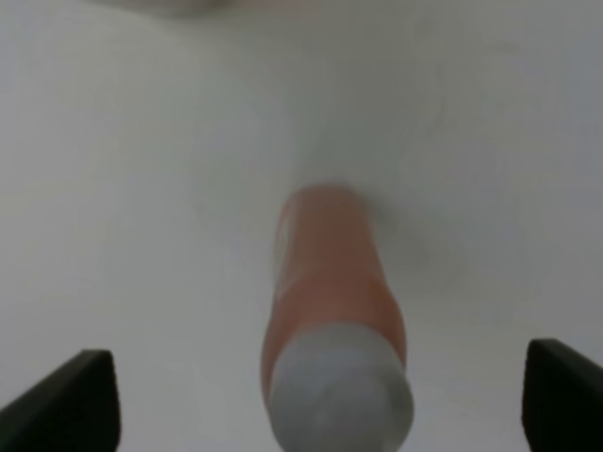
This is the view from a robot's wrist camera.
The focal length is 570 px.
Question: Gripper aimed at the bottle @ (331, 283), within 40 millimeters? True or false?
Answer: true

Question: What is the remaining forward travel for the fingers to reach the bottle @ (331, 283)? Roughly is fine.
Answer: 0.01 meters

